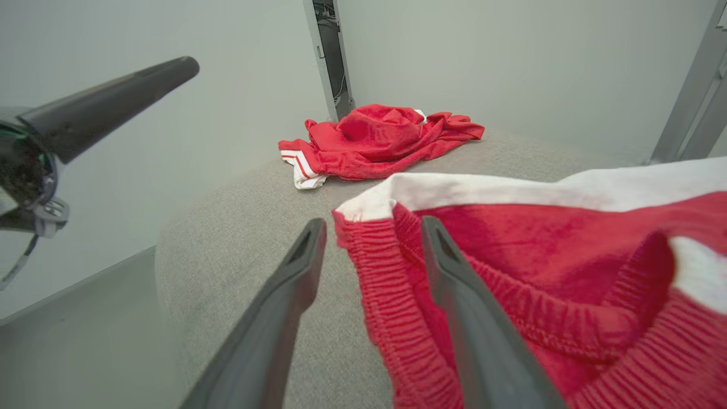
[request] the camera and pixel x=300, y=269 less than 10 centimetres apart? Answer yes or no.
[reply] Yes.
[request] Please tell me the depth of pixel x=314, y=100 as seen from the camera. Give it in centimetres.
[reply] 89.0 centimetres.
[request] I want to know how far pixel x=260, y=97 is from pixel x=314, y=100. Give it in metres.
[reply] 0.169 metres.
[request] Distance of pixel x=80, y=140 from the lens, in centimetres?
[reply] 12.5 centimetres.
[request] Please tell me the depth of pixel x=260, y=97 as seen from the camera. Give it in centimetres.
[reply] 79.5 centimetres.
